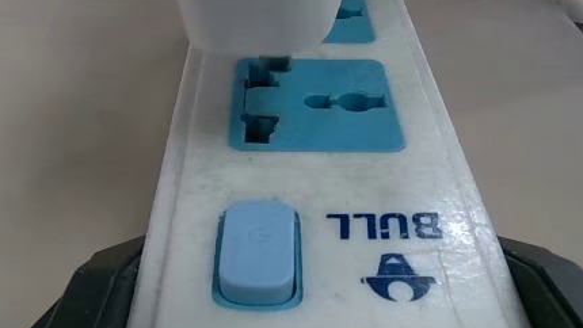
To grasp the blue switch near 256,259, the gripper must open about 0.5 inches.
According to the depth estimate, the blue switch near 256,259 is 3.1 inches from the camera.
